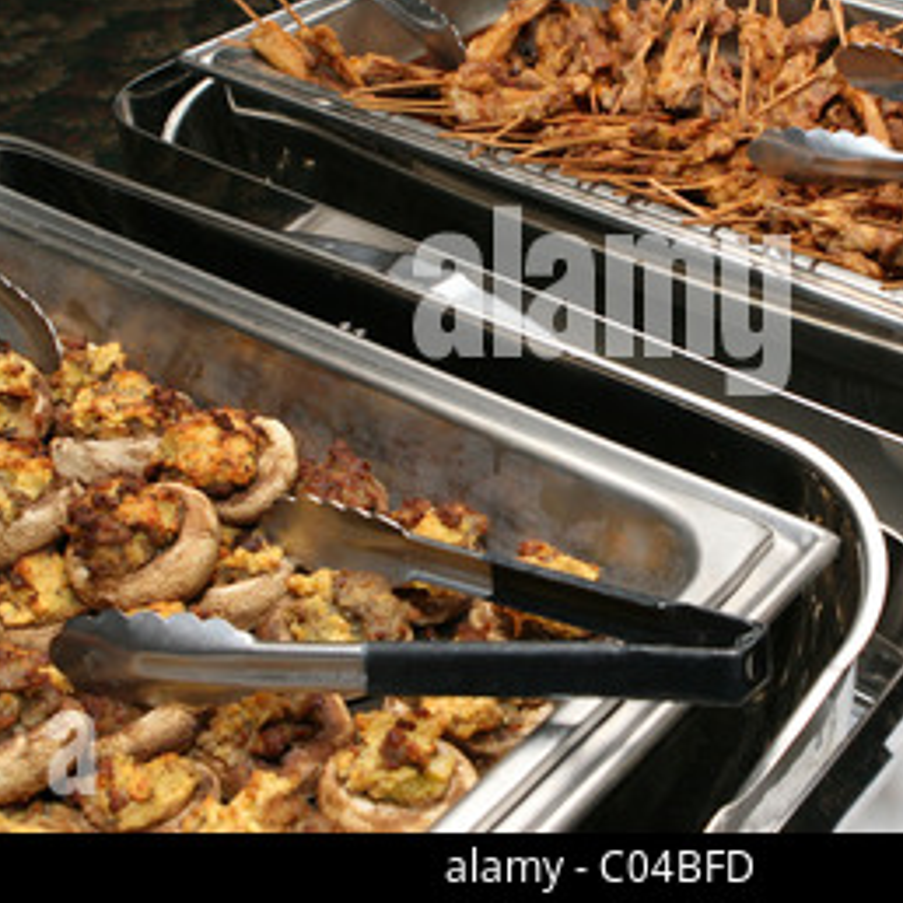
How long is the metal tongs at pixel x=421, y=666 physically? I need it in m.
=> 0.24
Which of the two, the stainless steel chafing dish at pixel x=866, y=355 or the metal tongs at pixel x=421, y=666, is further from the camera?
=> stainless steel chafing dish
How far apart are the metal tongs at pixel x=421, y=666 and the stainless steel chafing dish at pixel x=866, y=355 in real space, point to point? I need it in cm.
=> 28
